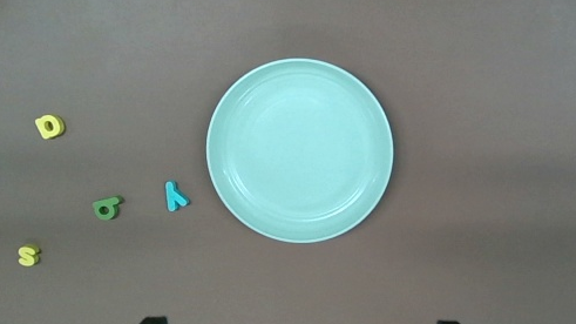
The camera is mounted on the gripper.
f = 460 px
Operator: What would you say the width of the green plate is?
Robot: 19.9 centimeters
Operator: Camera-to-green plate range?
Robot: 50.0 centimeters
